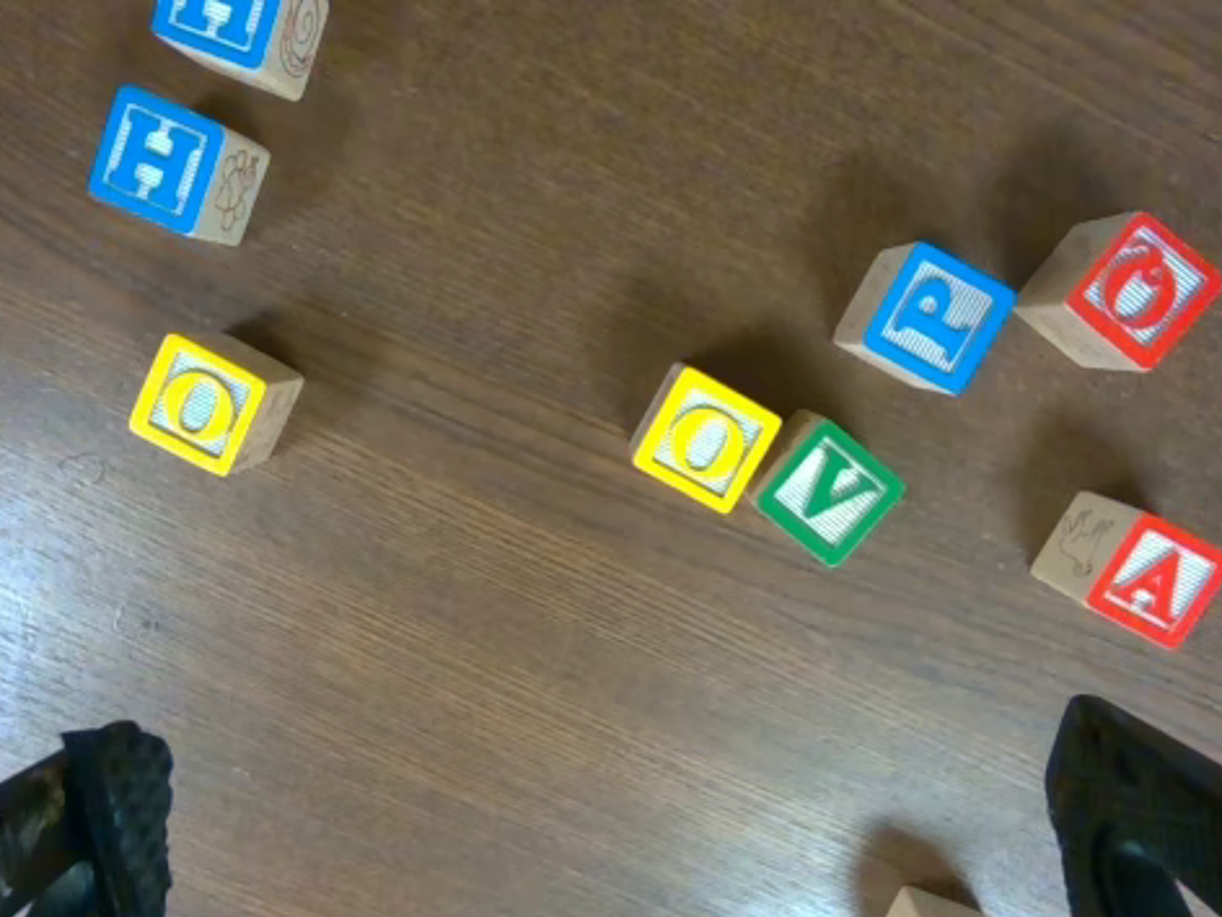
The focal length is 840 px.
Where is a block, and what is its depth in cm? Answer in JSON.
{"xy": [1119, 294], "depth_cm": 21.3}
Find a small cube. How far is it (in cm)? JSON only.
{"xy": [177, 167], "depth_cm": 21.6}
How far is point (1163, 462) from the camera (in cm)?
25.0
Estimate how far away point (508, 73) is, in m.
0.239
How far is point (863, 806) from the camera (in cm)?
27.2
